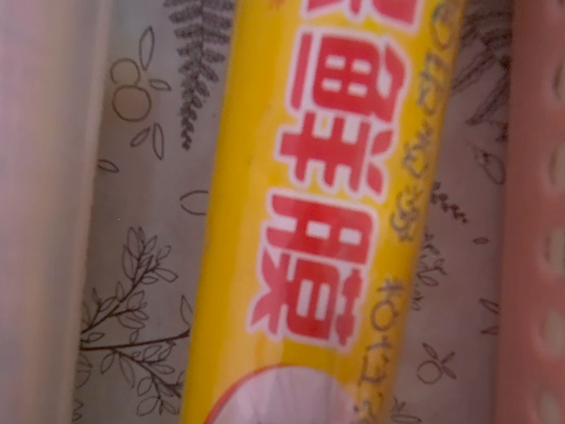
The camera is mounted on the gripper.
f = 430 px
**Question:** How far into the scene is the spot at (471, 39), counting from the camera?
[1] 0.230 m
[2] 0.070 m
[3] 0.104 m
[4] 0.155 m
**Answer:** 3

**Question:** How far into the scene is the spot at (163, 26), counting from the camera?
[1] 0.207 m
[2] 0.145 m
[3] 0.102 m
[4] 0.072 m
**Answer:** 3

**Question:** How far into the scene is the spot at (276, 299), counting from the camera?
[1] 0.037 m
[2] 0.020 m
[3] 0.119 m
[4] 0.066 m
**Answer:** 4

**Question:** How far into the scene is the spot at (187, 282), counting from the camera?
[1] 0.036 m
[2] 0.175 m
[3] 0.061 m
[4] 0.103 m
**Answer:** 4

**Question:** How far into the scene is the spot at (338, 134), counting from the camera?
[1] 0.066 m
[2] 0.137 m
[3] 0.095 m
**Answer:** 1

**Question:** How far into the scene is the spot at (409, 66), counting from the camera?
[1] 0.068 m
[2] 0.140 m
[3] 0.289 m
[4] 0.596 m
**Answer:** 1

